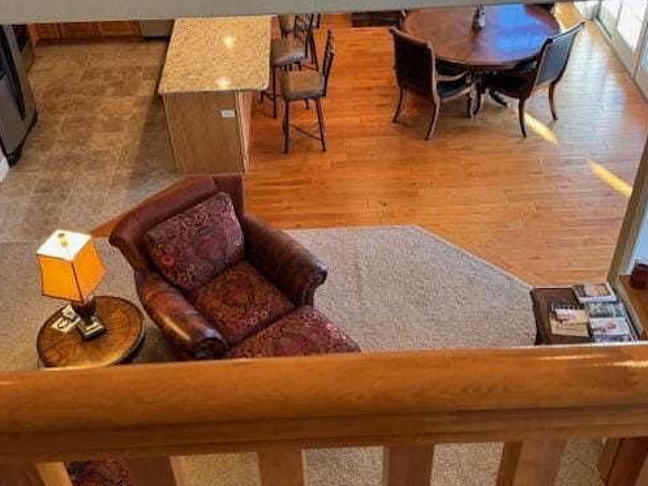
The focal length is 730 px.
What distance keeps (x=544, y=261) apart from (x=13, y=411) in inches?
205

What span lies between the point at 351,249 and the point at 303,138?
1757 millimetres

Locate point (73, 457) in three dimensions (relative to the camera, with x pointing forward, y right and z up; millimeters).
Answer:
(745, -255, -219)

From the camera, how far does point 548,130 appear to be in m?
7.04

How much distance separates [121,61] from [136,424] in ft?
27.3

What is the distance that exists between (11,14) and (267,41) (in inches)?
154

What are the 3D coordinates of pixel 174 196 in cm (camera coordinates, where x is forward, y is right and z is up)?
(461, -95, 30)

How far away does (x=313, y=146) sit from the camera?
272 inches

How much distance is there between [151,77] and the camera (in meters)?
8.05

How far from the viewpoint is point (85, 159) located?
6767mm

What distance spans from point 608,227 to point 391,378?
5563 mm

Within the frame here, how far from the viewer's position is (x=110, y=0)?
2.87 meters

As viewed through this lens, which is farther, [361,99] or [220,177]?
[361,99]

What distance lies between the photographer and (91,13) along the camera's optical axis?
2907 mm

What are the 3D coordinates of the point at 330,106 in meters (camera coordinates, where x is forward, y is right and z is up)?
(7.48, 0.07, 1.42)

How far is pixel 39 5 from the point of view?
2874 mm

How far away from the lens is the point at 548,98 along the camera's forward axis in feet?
24.3

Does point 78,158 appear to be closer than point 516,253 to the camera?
No

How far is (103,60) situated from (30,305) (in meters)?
4.11

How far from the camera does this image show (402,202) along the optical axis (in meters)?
6.16

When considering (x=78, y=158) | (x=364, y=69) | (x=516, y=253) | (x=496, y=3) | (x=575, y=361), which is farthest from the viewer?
(x=364, y=69)

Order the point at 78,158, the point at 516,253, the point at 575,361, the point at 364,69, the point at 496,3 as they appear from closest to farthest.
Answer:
1. the point at 575,361
2. the point at 496,3
3. the point at 516,253
4. the point at 78,158
5. the point at 364,69

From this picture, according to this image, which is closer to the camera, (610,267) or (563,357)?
(563,357)
